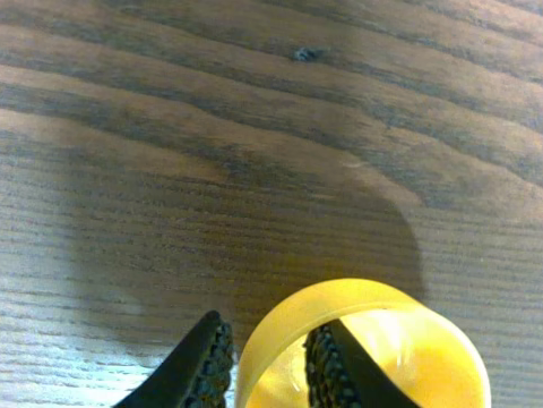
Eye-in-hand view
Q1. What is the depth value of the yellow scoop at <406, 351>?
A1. approx. 11.4 cm

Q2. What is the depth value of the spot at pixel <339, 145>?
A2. approx. 10.7 cm

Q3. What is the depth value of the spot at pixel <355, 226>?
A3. approx. 11.1 cm

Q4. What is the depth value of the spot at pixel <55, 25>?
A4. approx. 9.3 cm

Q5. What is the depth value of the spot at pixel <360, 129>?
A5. approx. 10.7 cm

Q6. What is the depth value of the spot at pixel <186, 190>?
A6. approx. 10.3 cm

